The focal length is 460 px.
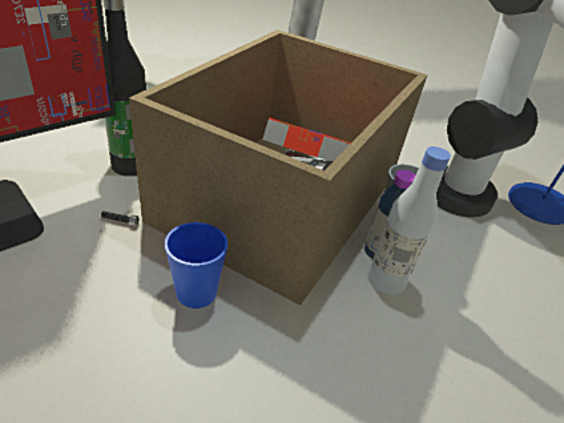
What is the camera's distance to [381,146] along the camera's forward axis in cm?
69.9

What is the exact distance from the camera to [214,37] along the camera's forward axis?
145.2 centimetres

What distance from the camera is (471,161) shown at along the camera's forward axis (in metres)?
0.830

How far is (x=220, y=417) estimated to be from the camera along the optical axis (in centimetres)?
51.0

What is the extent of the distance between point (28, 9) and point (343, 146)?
1.613ft

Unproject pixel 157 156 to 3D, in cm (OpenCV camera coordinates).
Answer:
(-17.6, -7.8, 64.3)

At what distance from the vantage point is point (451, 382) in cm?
58.7

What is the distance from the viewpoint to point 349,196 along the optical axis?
0.641 meters

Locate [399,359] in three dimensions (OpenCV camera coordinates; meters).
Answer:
(0.156, 0.196, 0.603)

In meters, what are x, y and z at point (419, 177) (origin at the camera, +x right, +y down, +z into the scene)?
(0.174, -0.043, 0.587)

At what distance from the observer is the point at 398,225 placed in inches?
24.41

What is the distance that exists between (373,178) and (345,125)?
0.203 meters

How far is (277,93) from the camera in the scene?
0.954 m

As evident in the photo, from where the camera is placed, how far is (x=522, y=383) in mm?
599

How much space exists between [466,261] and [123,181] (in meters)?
0.617
